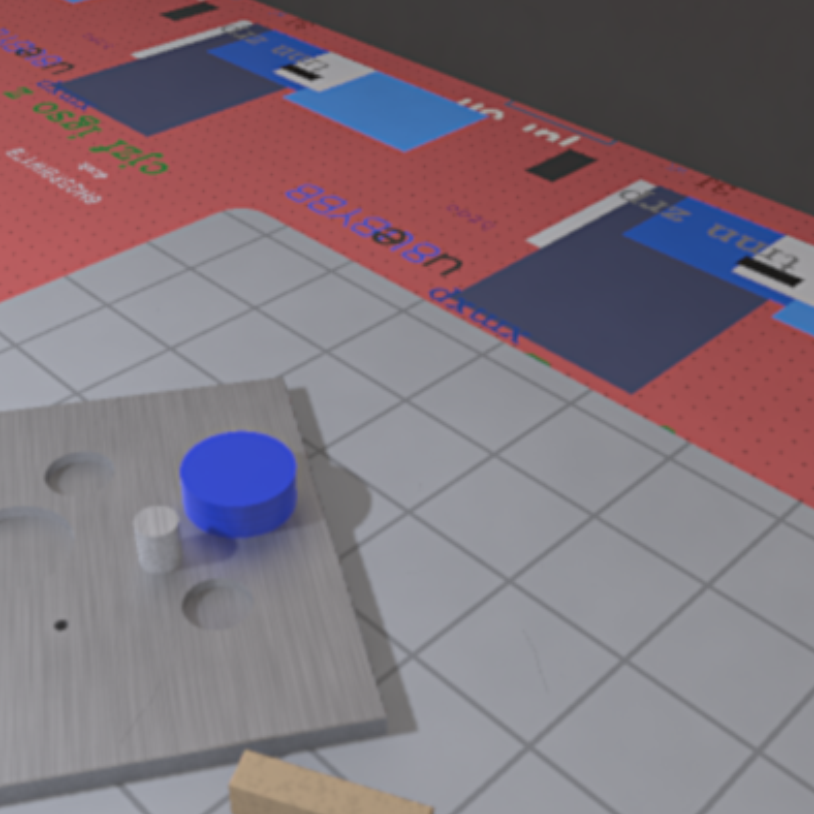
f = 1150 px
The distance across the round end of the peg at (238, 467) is 4.0 cm.
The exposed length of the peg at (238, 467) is 1.5 cm.
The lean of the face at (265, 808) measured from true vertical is 0°.
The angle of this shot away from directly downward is 53°.
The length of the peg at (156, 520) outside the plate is 1.7 cm.
